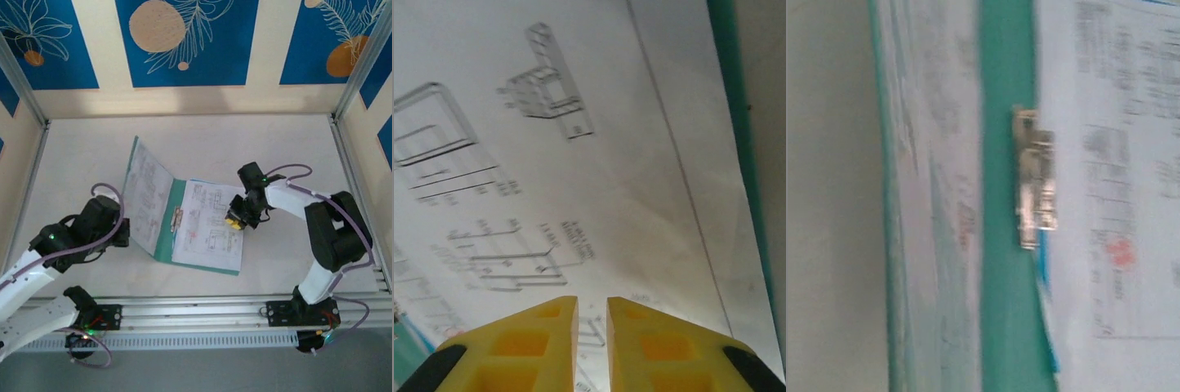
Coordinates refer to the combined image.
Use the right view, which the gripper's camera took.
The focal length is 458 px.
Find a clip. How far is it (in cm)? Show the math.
Position in the image: (1035, 180)
Edges: (1032, 108), (1037, 246)
Span in the image = √((1037 - 1032)² + (246 - 108)²) = 138 px
Actual span ≈ 9.6 cm
Distance from the camera = focal length · actual span / span in the image = 458 · 9.6 / 138 = 31.9 cm
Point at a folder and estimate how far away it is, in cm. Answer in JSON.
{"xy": [1006, 266], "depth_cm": 28.8}
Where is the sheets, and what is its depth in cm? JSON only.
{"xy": [1163, 209], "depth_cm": 31.9}
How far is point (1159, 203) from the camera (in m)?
0.319
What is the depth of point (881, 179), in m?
0.286
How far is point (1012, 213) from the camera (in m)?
0.295
